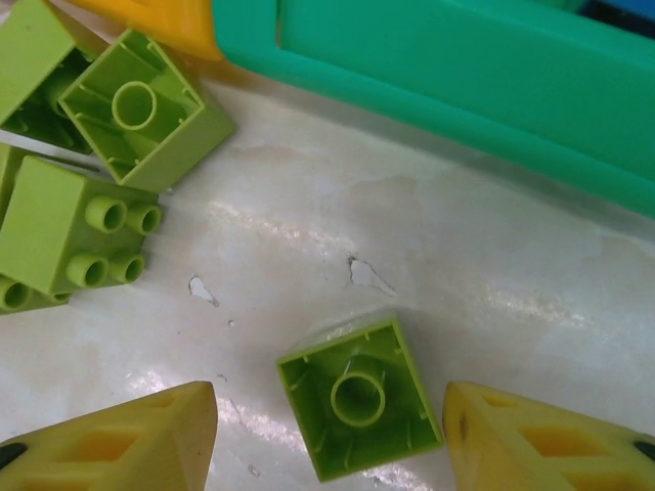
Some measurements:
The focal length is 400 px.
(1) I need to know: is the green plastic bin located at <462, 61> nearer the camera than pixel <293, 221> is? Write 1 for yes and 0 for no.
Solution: 1
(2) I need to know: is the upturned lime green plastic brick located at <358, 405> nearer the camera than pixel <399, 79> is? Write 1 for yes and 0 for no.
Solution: 0
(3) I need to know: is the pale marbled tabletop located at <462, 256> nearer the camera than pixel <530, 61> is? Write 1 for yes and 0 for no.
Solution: 0
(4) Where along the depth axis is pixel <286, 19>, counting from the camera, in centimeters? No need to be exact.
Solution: 8 centimeters
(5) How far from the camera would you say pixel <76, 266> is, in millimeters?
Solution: 103 millimeters
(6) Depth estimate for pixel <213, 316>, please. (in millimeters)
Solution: 126 millimeters
